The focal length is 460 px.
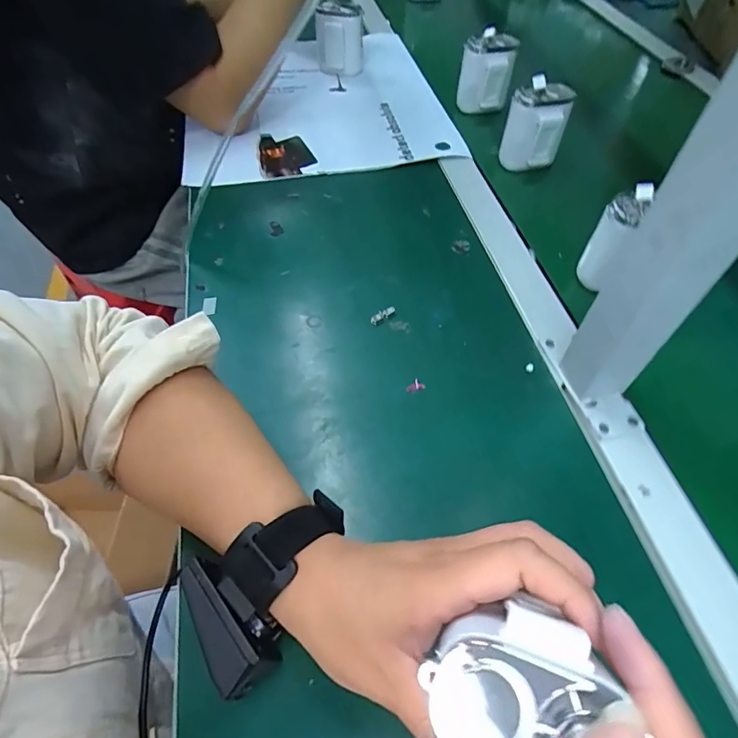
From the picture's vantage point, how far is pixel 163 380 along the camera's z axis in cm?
28.5

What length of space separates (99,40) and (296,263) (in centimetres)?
34.2

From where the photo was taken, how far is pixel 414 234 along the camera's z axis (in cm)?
48.5

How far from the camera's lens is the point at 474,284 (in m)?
0.453

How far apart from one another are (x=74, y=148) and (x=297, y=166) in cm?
33.6

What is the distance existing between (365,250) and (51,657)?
39.7cm

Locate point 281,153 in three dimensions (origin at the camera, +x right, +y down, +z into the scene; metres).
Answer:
(-0.110, -0.270, 0.579)

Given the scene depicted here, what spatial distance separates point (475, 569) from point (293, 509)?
10.2 centimetres

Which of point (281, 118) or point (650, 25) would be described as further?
point (650, 25)

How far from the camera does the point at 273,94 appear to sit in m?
0.645

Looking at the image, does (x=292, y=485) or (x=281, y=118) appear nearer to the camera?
(x=292, y=485)

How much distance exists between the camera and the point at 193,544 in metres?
0.282

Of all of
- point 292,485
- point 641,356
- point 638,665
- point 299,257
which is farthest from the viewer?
point 299,257

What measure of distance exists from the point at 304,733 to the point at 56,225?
0.755m

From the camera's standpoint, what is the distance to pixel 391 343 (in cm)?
40.1

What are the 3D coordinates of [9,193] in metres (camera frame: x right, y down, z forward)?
(-0.511, -0.249, 0.658)

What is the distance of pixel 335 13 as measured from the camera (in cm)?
62.2

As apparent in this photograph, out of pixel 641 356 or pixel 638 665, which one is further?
pixel 641 356

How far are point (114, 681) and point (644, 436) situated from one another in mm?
363

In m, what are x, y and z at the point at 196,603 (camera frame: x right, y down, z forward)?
(-0.096, 0.131, 0.259)

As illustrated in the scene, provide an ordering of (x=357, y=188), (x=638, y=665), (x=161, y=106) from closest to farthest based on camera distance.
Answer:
(x=638, y=665) → (x=357, y=188) → (x=161, y=106)

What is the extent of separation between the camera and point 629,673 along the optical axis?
0.516 ft

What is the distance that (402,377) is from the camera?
37.8cm
